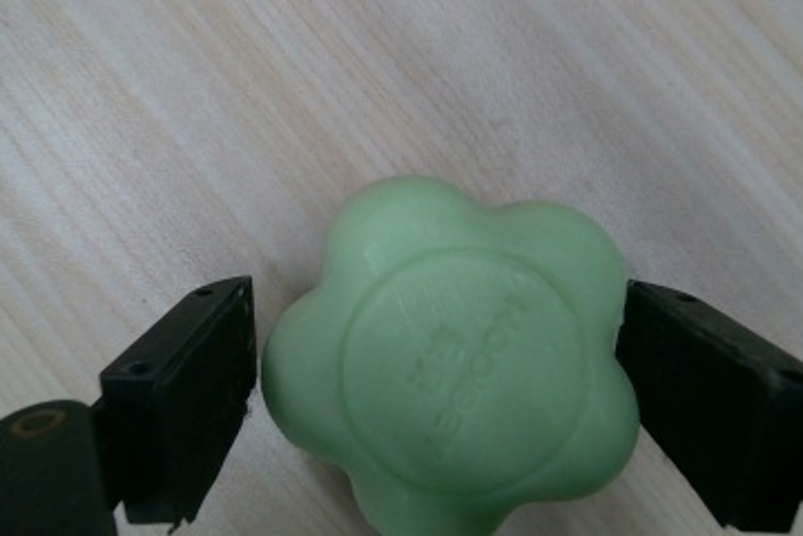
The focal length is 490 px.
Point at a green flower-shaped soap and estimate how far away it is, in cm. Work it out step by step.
Location: (451, 362)
Opposite edges: (264, 356), (614, 356)
Apparent size = 614 - 264 = 350 px
Actual size ≈ 5.0 cm
Depth = focal length * actual size / apparent size = 490 * 5.0 / 350 = 7.0 cm
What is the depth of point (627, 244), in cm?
11.1
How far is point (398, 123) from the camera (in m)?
0.109
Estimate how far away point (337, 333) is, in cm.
7.7
